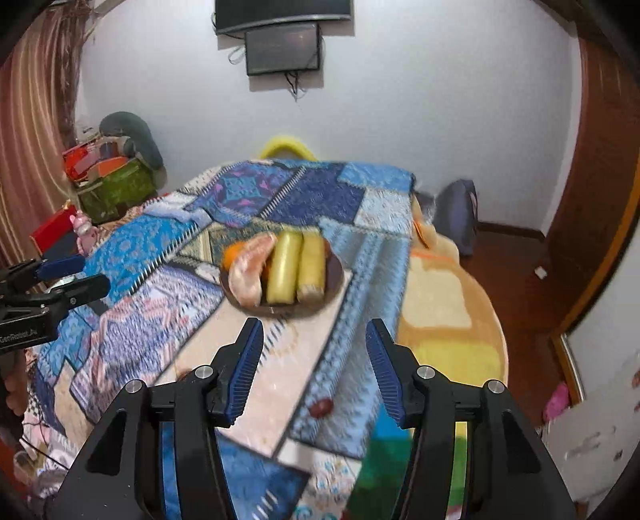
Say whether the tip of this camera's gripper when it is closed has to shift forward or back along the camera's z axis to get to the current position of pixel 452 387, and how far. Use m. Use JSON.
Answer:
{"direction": "back", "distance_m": 0.061}

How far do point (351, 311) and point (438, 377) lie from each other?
10.40 inches

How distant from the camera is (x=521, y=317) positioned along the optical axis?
954 millimetres

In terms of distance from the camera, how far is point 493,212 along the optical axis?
1411mm

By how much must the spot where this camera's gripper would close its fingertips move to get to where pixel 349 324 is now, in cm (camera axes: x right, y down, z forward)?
(4.8, 4.2, 18.9)

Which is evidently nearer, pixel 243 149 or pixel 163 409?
pixel 163 409

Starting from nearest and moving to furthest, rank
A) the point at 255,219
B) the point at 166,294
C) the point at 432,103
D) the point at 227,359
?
1. the point at 227,359
2. the point at 166,294
3. the point at 255,219
4. the point at 432,103

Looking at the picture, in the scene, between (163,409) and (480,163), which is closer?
(163,409)

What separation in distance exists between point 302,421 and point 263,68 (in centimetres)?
140.4

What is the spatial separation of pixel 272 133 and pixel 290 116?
145mm

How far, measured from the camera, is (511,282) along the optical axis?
1141 mm

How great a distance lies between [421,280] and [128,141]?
5.737 ft

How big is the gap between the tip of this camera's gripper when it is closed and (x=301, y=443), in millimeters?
162

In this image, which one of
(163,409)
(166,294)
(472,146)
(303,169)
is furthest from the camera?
(472,146)

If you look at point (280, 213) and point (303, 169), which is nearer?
point (280, 213)

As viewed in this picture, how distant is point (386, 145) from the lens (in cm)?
125.6

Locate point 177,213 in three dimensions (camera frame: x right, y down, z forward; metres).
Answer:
(-0.322, -0.123, 0.519)

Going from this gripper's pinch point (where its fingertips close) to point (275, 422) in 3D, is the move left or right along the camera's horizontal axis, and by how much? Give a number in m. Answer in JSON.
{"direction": "left", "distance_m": 0.040}

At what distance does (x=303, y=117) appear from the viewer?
47.29 inches

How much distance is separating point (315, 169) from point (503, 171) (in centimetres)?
141.7

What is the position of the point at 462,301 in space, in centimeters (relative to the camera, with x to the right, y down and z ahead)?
(23.7, 5.8, 33.7)

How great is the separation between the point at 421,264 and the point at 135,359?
46.6 centimetres

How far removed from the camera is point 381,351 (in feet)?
0.304

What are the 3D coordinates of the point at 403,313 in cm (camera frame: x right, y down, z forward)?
(12.6, 6.7, 32.6)

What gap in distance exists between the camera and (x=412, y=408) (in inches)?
2.46

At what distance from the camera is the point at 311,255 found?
1.108ft

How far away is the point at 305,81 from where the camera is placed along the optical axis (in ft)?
3.480
